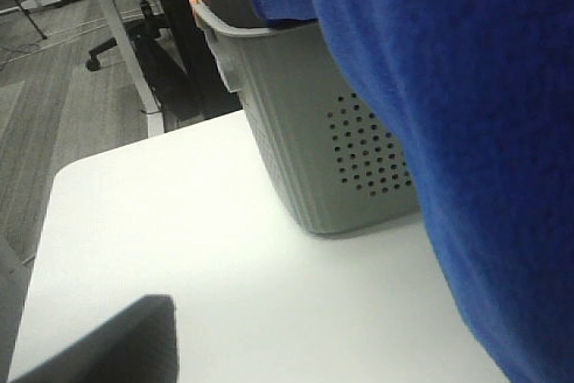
Sideways, where's the basket at (301, 123) compared to the fingertips? [centimeters] No need to be exact.
Answer:
left by 4 cm
What is the forward (approach-axis) distance from the jaw tips to the basket at (301, 123)? [centimeters] No need to be exact.
Answer:
26 cm
